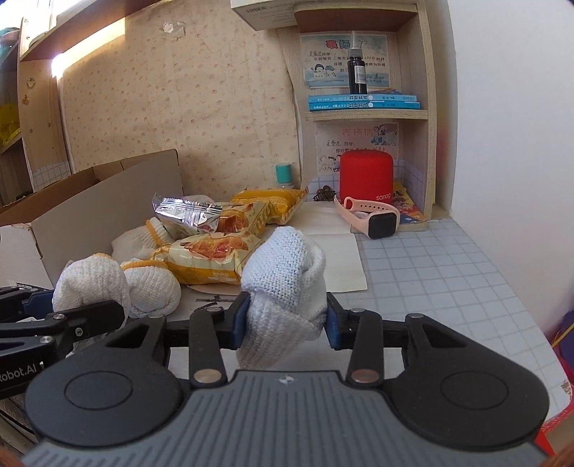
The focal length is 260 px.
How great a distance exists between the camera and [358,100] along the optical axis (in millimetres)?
300

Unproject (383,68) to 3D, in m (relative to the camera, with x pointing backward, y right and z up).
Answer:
(-0.357, 0.156, 0.271)

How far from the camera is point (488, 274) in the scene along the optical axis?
22.5cm

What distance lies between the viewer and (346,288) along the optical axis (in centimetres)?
24.1

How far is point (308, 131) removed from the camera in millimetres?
427

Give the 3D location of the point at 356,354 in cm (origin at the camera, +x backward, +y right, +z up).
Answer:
(-6.7, 1.9, -3.3)

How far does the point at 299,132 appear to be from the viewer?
17.58 inches

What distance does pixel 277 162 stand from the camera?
1.584 feet

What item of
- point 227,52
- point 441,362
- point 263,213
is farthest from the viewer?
point 227,52

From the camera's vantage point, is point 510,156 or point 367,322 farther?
point 510,156

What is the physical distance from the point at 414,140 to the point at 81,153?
72.7 cm

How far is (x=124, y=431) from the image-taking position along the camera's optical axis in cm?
3.2

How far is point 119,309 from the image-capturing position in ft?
0.443

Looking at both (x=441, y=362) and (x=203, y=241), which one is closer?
(x=441, y=362)

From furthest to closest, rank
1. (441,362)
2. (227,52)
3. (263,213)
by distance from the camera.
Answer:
(227,52) → (263,213) → (441,362)

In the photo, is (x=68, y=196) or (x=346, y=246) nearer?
(x=346, y=246)

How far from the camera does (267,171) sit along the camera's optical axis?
1.615ft

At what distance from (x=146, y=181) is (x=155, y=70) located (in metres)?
0.259

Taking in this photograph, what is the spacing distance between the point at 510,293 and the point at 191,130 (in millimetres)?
550

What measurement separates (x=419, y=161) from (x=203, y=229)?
0.305 meters

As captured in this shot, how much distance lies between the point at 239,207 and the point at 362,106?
19.8cm

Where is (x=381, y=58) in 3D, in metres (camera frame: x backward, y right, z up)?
(-0.351, 0.153, 0.286)

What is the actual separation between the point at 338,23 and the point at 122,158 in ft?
1.684
